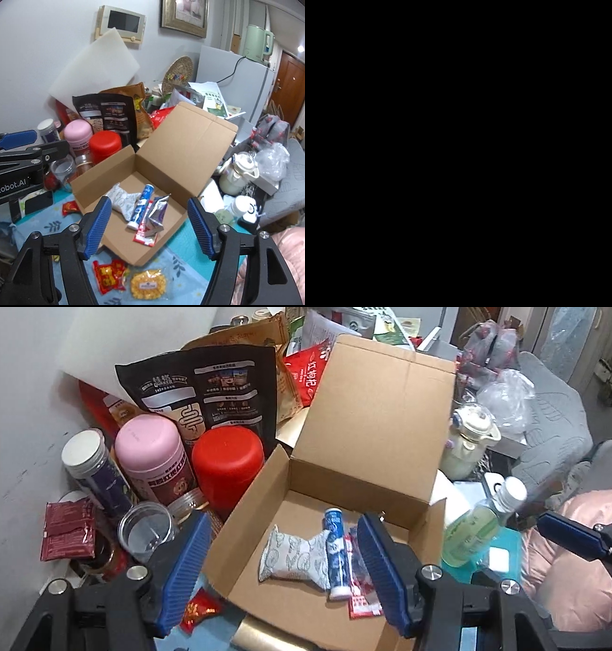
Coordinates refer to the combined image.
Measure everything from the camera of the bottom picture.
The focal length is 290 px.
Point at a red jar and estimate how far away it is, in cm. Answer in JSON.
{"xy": [229, 464], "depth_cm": 36.8}
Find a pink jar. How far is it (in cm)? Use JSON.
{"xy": [153, 460], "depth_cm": 38.5}
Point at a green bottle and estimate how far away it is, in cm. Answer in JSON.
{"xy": [475, 525], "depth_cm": 33.3}
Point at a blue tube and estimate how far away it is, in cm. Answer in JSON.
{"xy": [335, 550], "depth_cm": 39.9}
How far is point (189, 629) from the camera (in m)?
0.325
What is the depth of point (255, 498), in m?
0.384
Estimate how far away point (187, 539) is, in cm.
9.5
